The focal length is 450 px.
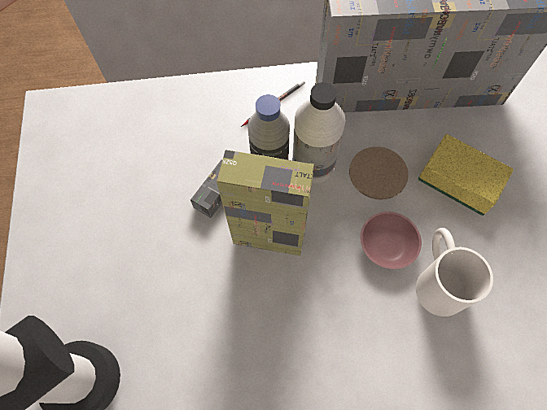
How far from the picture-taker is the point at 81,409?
1.665 feet

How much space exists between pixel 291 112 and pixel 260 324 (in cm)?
32.7

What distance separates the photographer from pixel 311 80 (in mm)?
736

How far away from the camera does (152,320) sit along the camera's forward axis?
1.906 feet

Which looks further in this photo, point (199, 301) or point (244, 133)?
point (244, 133)

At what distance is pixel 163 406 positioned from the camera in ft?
1.771

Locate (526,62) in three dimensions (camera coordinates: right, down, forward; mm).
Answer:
(350, -198, 623)

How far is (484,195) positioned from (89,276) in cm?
53.8

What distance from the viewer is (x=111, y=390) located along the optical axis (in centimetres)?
52.4

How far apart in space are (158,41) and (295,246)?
0.764m

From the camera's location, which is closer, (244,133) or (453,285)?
(453,285)

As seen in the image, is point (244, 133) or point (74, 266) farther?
point (244, 133)

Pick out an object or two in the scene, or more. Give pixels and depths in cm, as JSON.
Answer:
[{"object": "coaster", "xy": [378, 172], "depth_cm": 66.1}, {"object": "bottle", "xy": [269, 128], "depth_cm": 55.4}, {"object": "box", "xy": [432, 50], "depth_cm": 59.4}, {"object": "sponge", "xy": [466, 175], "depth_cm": 61.8}]

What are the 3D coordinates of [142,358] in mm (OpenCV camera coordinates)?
(-161, 189, 562)

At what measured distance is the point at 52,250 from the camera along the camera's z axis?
24.44 inches

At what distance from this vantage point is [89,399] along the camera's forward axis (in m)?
0.511

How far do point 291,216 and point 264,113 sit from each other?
13.0 centimetres

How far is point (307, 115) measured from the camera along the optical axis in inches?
21.41
